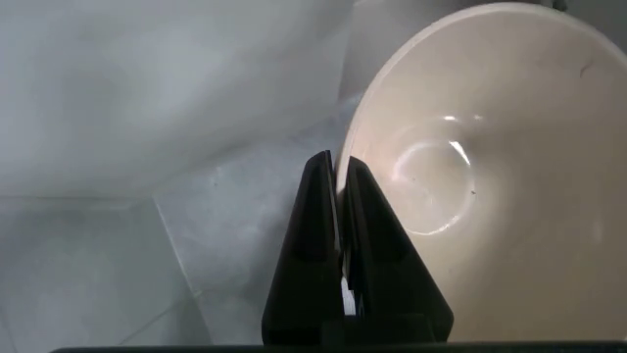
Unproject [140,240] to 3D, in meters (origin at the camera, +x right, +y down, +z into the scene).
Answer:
(-0.315, 0.111, 0.591)

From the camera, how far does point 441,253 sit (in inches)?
6.43

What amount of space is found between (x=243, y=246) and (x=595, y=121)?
0.624 metres

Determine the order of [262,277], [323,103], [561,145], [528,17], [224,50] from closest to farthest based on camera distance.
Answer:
[528,17]
[561,145]
[224,50]
[323,103]
[262,277]

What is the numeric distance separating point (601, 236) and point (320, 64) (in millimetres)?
279

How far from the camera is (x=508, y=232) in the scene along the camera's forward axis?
16.1 centimetres

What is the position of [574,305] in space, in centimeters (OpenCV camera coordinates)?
(11.1, 5.3, 13.4)

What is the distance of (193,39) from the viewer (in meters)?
0.201

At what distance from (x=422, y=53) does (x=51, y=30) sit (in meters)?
0.164

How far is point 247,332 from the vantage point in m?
0.664

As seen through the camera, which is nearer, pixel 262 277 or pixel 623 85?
pixel 623 85

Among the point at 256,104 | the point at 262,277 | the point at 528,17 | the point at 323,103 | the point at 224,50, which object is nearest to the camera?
the point at 528,17

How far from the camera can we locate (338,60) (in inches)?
14.14

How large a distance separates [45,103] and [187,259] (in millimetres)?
540

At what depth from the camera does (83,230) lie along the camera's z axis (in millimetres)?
463

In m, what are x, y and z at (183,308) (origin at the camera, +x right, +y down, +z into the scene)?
(-0.252, 0.253, 0.633)

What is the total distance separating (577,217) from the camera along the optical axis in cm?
14.5

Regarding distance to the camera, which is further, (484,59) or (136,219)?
(136,219)

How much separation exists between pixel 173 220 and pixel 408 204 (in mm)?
620

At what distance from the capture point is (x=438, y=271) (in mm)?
160

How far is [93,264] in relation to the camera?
1.511 feet

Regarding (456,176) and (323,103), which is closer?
(456,176)

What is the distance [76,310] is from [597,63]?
1.768 feet
